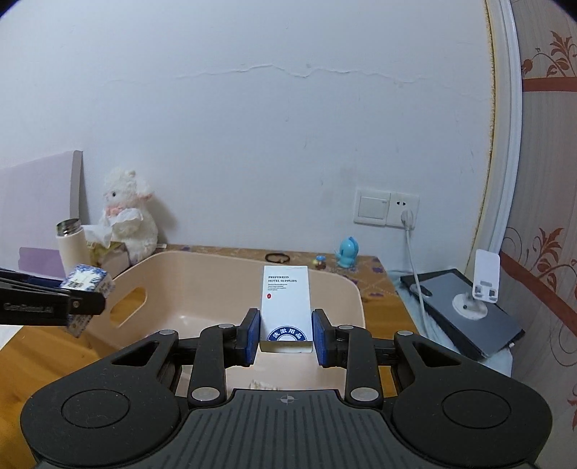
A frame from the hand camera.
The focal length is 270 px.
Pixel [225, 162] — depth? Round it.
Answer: 62 cm or so.
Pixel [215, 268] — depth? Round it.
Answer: 38 cm or so.
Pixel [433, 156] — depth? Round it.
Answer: 59 cm or so.
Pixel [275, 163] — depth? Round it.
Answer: 62 cm or so.
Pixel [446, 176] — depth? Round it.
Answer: 60 cm or so.
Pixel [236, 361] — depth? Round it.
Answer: 9 cm or so.
